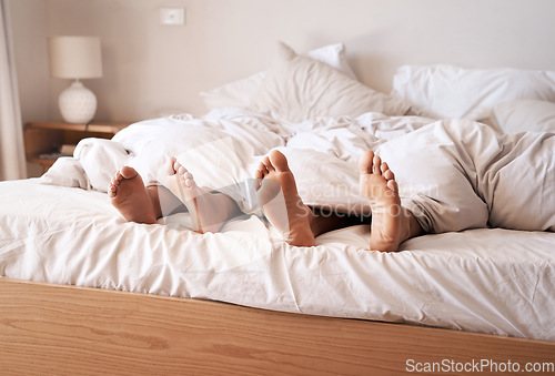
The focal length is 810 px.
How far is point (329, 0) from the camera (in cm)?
397.9
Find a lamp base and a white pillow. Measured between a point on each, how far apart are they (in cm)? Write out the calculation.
Lamp base: at (78, 103), depth ~ 402.8 cm
White pillow: at (316, 91), depth ~ 377.3 cm
Offset in the image plane ~ 117.9 cm
Depth offset = 402.8 - 377.3 = 25.5 cm
Total distance = sqrt(offset in the image plane**2 + depth offset**2) = sqrt(117.9**2 + 25.5**2) = 120.6 cm
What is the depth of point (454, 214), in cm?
254.6
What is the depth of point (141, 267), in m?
2.456
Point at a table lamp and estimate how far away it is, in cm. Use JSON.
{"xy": [76, 69], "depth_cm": 393.2}
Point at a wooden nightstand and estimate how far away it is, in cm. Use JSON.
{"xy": [61, 135], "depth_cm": 434.5}
